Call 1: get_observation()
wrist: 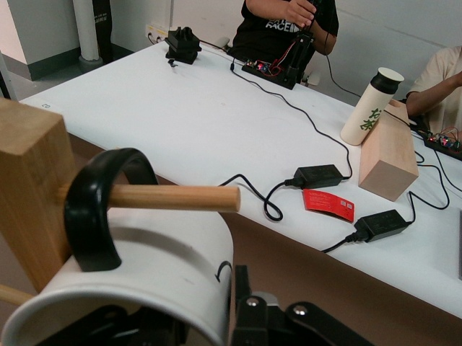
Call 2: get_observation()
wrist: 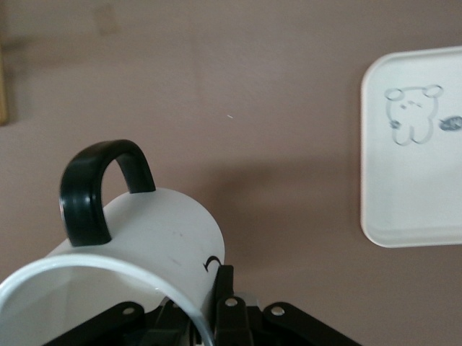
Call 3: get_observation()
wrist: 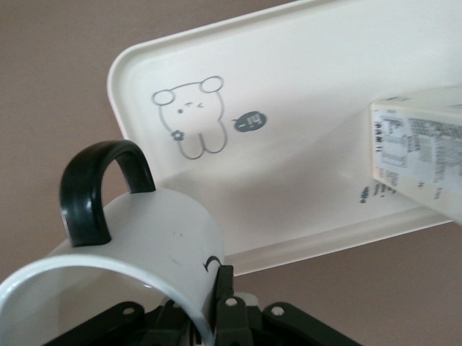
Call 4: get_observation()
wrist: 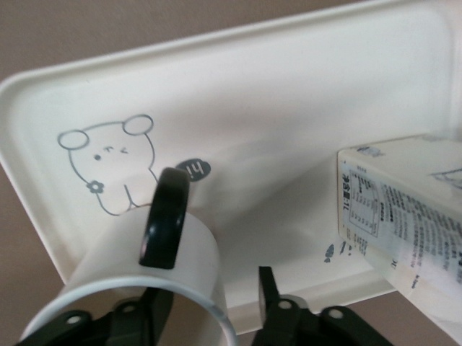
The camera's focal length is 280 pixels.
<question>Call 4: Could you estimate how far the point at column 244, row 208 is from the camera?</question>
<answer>~206 millimetres</answer>
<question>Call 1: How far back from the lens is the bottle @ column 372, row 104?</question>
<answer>~738 millimetres</answer>
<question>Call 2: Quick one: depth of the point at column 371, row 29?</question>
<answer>~296 millimetres</answer>
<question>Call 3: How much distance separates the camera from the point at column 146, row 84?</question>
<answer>~227 millimetres</answer>
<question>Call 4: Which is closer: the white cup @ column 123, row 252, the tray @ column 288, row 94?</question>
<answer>the white cup</answer>
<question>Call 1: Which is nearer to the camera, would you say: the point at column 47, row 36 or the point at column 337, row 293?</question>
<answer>the point at column 337, row 293</answer>
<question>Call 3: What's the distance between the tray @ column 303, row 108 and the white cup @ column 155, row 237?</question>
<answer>~171 millimetres</answer>
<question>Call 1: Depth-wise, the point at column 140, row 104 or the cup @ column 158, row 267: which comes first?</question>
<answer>the cup @ column 158, row 267</answer>
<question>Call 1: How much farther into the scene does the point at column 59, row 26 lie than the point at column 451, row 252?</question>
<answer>~1187 millimetres</answer>
